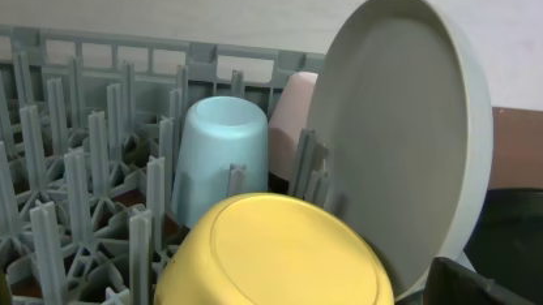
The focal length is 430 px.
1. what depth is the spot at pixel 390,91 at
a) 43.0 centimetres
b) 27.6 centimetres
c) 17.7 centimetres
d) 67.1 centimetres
b
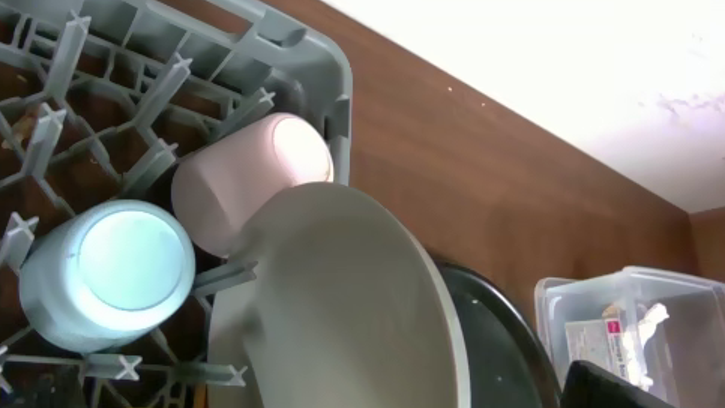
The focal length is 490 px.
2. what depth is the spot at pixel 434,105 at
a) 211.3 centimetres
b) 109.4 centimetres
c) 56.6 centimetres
c
